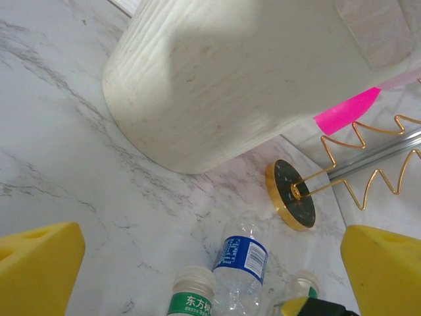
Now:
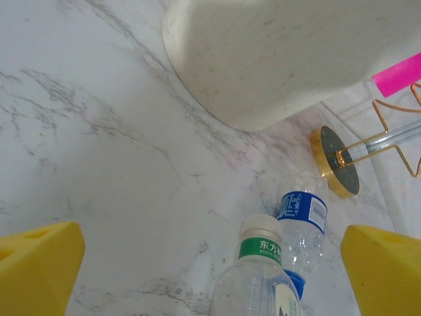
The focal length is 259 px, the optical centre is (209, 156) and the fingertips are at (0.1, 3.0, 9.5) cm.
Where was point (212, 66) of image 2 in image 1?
[145, 117]
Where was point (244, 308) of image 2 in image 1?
out of view
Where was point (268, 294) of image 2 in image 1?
out of view
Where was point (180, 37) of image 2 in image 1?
[116, 87]
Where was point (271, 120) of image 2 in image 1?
[212, 163]
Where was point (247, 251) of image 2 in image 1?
[173, 309]
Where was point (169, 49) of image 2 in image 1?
[107, 97]
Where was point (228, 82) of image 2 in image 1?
[162, 131]
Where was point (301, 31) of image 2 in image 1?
[220, 89]
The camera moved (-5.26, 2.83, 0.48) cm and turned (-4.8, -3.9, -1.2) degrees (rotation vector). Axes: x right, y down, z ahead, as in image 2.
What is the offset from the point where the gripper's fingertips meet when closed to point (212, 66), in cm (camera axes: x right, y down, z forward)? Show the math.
In image 1: (145, 117)
Lens distortion: small
With the camera's turn undone = (145, 117) rotated by (4.8, 3.9, 1.2) degrees = (164, 94)
Parallax in x = 164 - 212 = -48 px
Pixels from centre = 164 - 209 = -45 px
Depth = (focal length · move right - pixels from centre · move ahead) / parallax = (259 · (-5.26) - (-45) · 0.48) / (-48) = (-1362.34 - (-21.6)) / (-48) = -1340.74 / (-48) = 27.9 cm
Right of the camera = (x - centre x) · depth / focal length = (212 - 209) · 27.9 / 259 = 0.3 cm
Down from the camera = (y - centre y) · depth / focal length = (66 - 156) · 27.9 / 259 = -9.7 cm
From the fingertips = (right, down, depth) - fingertips = (0.3, -9.7, 27.9) - (0.1, 3.0, 9.5) = (0.2, -12.7, 18.4) cm
Between the fingers? no
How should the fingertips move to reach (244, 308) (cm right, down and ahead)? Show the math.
In image 1: out of view, so can't triangulate
Estimated depth ≈ 18.9 cm
Right of the camera = (x - centre x) · depth / focal length = (244 - 209) · 18.9 / 259 = 2.6 cm
Down from the camera = (y - centre y) · depth / focal length = (308 - 156) · 18.9 / 259 = 11.1 cm
From the fingertips = (right, down, depth) - fingertips = (2.6, 11.1, 18.9) - (0.1, 3.0, 9.5) = (2.5, 8.1, 9.4) cm
Between the fingers? no
